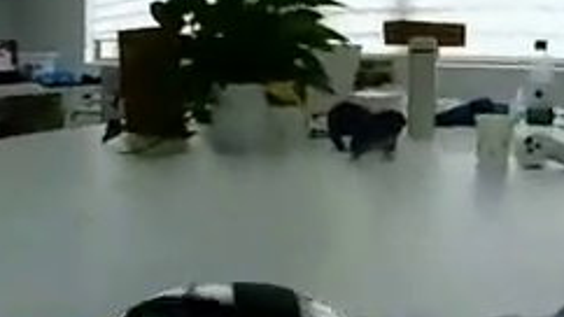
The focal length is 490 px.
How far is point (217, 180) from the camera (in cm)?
71.4
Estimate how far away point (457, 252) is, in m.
0.409
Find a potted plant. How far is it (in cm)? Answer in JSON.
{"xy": [252, 38], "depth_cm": 91.8}
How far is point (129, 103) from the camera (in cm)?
114.0
